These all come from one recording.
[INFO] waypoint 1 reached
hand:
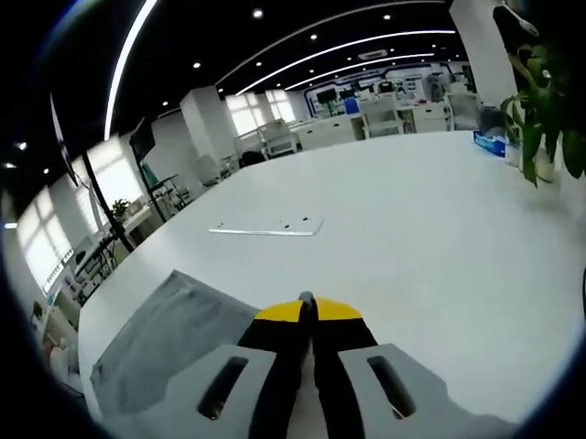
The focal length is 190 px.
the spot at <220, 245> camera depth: 0.35 meters.
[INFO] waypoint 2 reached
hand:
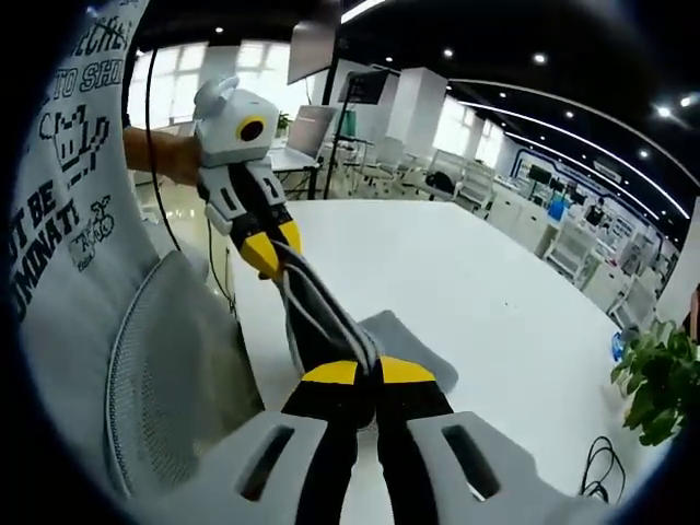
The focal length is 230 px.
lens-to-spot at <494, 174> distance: 2.52 meters.
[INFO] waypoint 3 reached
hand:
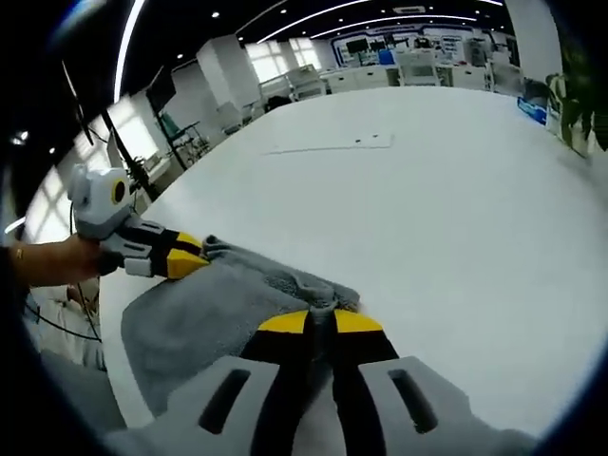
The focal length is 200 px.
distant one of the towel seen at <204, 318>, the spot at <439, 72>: The spot at <439, 72>.
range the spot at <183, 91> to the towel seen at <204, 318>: 5.31 meters.
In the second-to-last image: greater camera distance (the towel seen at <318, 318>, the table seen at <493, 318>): The table.
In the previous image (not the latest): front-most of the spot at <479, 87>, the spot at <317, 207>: The spot at <317, 207>.
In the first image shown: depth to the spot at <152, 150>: 3.47 meters.
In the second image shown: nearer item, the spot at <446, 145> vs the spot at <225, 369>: The spot at <225, 369>.
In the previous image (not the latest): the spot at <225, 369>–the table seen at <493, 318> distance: 0.54 meters.
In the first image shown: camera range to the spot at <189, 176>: 4.25 meters.
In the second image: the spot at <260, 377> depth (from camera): 0.27 meters.
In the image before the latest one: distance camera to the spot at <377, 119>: 4.56 meters.
